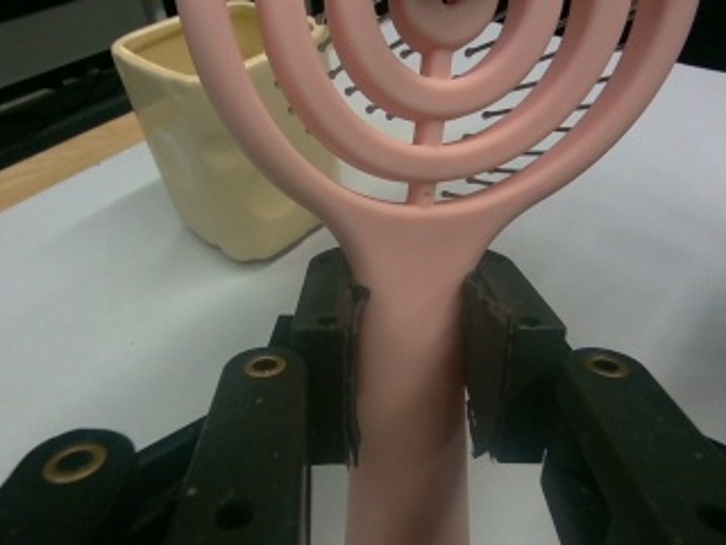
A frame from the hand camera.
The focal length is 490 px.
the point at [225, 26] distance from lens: 6.7 centimetres
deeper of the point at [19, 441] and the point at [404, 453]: the point at [19, 441]
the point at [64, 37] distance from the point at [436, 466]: 179.8 centimetres
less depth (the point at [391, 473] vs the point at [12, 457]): the point at [391, 473]
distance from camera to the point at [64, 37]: 145.8 centimetres
